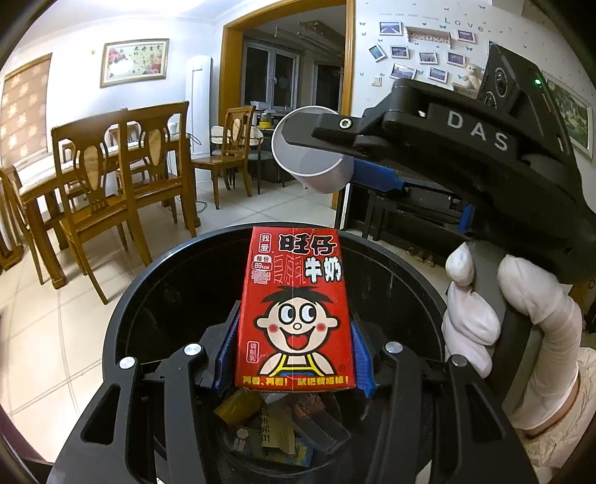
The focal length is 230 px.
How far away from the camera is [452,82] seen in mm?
1037

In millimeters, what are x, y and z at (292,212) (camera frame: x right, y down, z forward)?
(10, -388, 2357)

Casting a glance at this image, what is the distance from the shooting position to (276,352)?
0.089 m

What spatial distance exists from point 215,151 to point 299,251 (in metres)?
3.237

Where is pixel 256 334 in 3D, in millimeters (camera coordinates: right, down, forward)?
(-15, 36, 93)

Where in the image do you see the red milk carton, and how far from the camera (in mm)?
(295, 312), 100 mm

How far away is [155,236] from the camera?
5.783 ft

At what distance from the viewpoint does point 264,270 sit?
4.44 inches

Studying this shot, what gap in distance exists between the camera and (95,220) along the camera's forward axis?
3.021 ft

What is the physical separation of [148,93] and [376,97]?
9.709 ft

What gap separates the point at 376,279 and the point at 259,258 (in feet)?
0.555

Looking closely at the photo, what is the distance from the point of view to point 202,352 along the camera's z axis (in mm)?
72

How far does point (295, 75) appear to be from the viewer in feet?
12.632

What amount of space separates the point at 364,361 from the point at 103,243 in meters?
2.316

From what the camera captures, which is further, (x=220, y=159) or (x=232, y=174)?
(x=232, y=174)

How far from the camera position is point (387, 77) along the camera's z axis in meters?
1.428

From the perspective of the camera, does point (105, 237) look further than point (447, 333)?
Yes

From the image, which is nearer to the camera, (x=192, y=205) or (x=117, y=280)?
(x=117, y=280)

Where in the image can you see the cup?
(309, 163)

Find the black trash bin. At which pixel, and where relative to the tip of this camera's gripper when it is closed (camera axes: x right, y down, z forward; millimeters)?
[123, 317], offset (-128, 16, 5)
